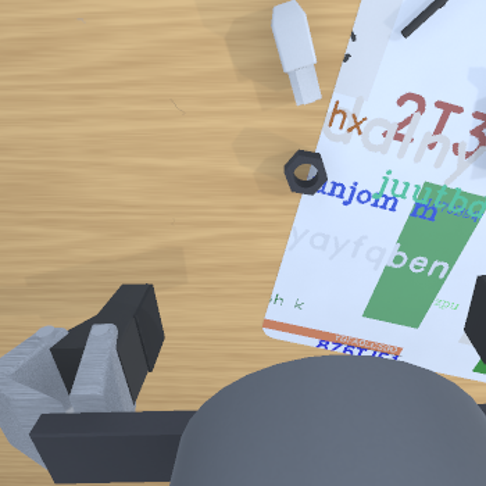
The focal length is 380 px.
Lateral offset, tool tip to the plug at (296, 50)?

Left by 0.5 cm

Which of the nut at (310, 183) and the spot at pixel (467, 57) is closer to the fingertips?

The nut at (310, 183)

Which way should the end effector shift to line up with the spot at pixel (472, 189), left or right?

Right

Homework: in the wrist camera image, how far above or below the gripper axis is the plug at (296, 50)?

Up by 7.8 cm

